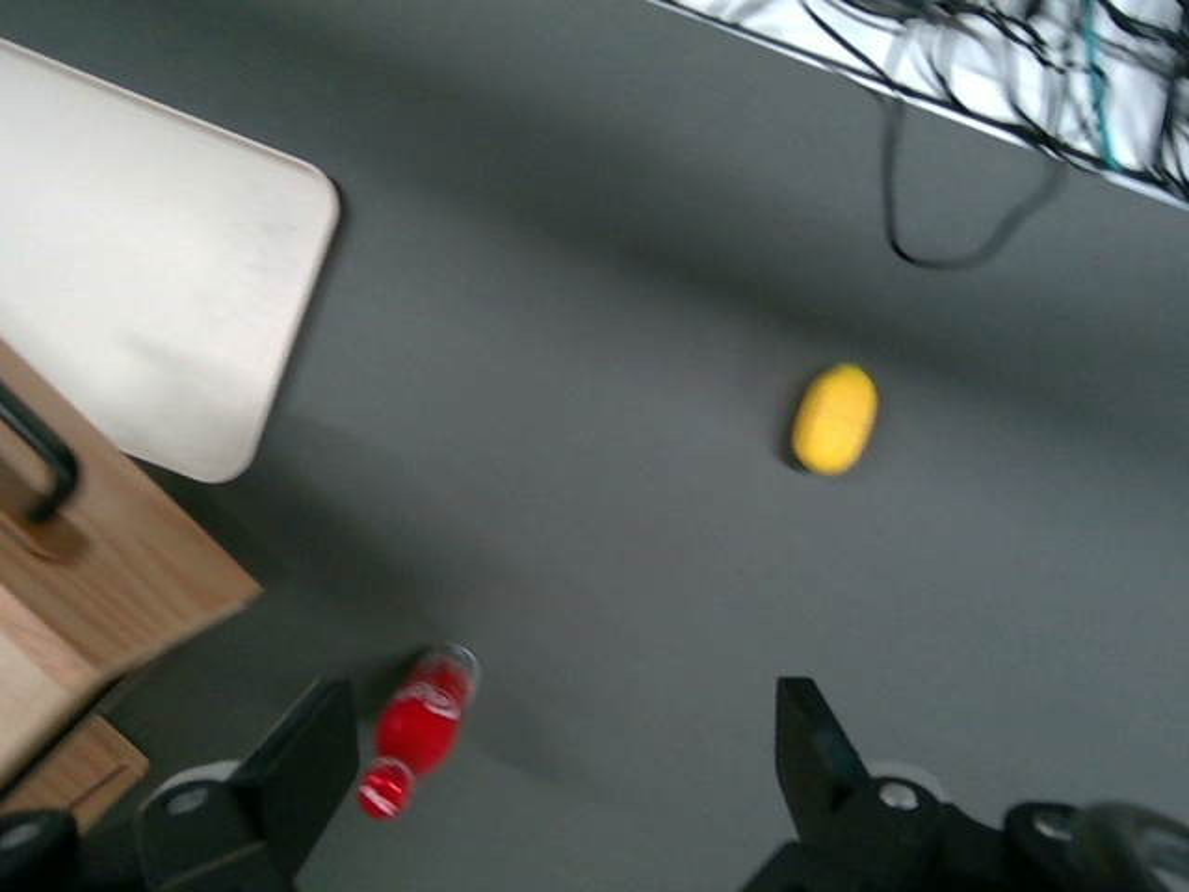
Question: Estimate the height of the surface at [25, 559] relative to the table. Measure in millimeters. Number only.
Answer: 298

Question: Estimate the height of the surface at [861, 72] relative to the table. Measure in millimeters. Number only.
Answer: 0

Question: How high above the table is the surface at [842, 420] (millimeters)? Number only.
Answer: 46

